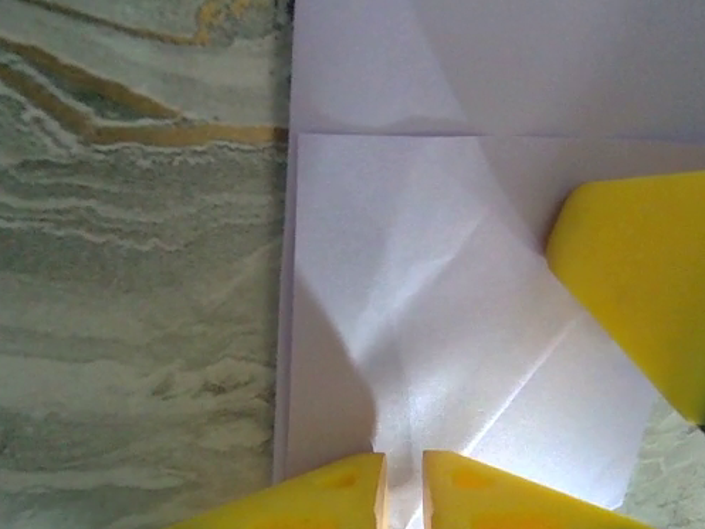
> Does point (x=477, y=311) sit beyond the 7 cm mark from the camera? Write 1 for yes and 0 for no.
1
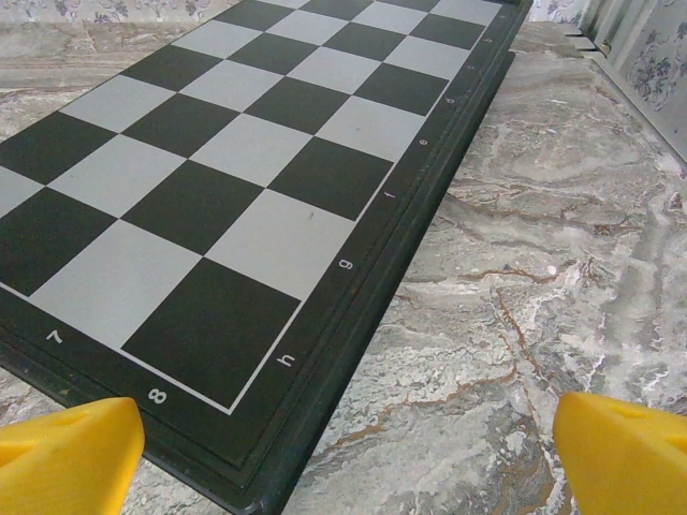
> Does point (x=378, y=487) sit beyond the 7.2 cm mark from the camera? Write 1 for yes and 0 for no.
1
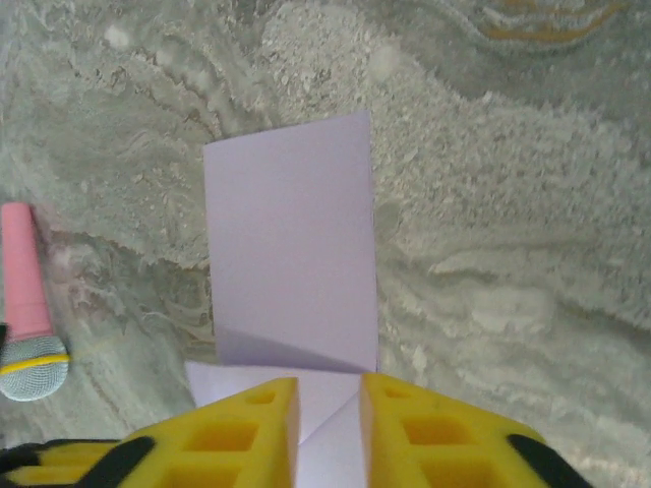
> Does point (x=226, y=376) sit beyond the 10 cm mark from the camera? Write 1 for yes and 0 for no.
1
